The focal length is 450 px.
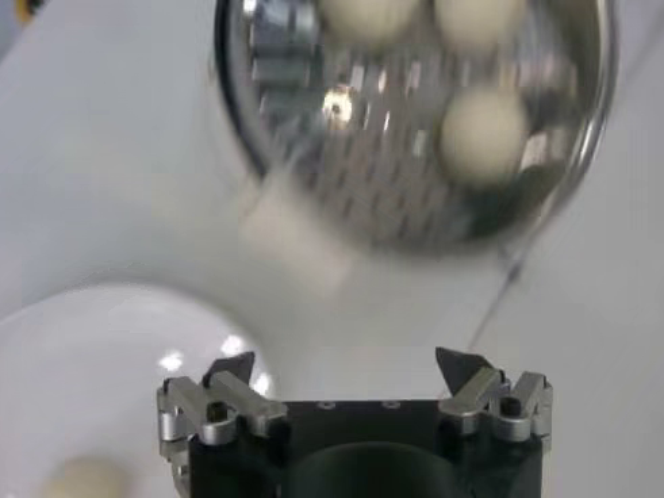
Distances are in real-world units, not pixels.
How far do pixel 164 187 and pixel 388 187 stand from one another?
0.735 feet

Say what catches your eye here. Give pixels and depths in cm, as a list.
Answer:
- steamer (576, 149): 34.9 cm
- plate (54, 366): 41.2 cm

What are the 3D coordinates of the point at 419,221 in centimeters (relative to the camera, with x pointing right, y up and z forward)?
(7.4, 2.3, 37.9)

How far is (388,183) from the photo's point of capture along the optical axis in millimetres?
367

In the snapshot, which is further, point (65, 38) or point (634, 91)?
point (634, 91)

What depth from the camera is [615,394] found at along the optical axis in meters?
0.690

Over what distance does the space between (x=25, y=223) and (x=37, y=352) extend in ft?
0.389

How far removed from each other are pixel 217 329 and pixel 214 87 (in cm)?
24.3

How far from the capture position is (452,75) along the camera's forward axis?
0.372 meters

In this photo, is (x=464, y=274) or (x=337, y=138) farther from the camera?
(x=464, y=274)

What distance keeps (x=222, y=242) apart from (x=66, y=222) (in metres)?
0.144

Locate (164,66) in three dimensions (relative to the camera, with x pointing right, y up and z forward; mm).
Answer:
(-162, 175, 429)

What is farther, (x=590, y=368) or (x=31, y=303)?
(x=590, y=368)

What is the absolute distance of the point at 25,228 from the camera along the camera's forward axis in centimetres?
39.9

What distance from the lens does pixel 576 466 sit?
67.6 centimetres

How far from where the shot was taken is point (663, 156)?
2.214ft

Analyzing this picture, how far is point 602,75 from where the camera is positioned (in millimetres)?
353

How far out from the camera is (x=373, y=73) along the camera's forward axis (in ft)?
1.141
